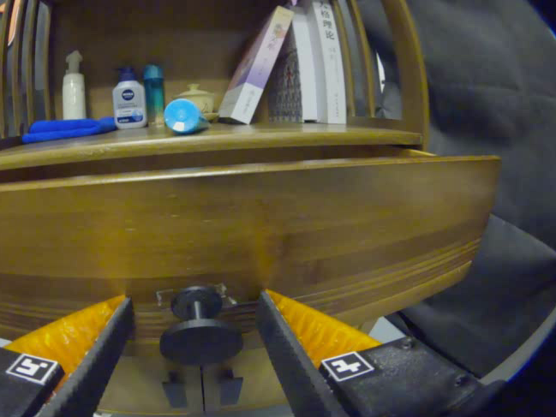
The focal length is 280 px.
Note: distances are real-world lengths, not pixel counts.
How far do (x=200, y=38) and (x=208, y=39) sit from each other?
0.053ft

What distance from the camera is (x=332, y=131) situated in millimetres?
250

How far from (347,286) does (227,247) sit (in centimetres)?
9.7

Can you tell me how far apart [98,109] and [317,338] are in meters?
0.564

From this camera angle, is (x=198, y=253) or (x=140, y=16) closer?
(x=198, y=253)

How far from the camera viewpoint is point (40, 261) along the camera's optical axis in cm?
10.5

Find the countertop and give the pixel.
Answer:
(170, 144)

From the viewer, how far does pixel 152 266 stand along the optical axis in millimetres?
128

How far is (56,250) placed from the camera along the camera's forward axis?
0.348 feet

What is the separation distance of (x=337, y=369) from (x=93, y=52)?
25.00 inches

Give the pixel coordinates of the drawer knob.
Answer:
[200, 335]

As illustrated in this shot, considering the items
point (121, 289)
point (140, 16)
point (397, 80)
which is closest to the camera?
point (121, 289)

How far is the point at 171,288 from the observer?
13.7 cm

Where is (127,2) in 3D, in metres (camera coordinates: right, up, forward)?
(-0.269, 0.502, 0.349)

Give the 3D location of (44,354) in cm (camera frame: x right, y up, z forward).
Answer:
(-7.8, -6.8, 6.0)

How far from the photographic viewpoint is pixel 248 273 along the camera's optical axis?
0.488 feet

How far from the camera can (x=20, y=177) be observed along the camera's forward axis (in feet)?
0.495

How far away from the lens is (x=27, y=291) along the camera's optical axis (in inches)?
4.25

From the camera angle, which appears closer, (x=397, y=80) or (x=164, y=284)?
(x=164, y=284)
